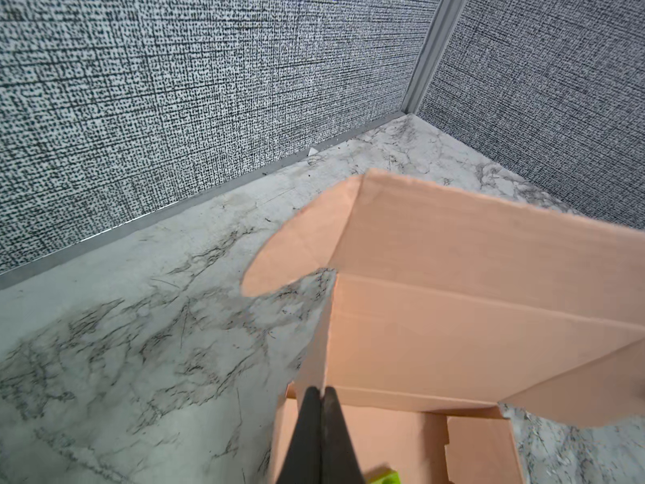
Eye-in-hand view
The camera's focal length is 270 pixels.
Q1. Measured from the camera, is the spot at [458, 339] farther than the back wall at [129, 104]?
[A] No
[B] Yes
A1. [A]

Q2. How far away from the viewer does the spot at [52, 130] sit?
[A] 6 inches
[B] 9 inches
A2. [B]

Q3. How much farther away does the spot at [63, 141] sit than the spot at [438, 467]?
A3. 2 inches

Q4. How far off is the back wall at [129, 104] from the spot at [518, 307]?
[A] 13 inches
[B] 6 inches
[C] 29 inches
[D] 3 inches
A4. [A]

Q5. Which is more close to camera, the spot at [455, 136] or the spot at [518, 307]?
[A] the spot at [518, 307]
[B] the spot at [455, 136]
A5. [A]

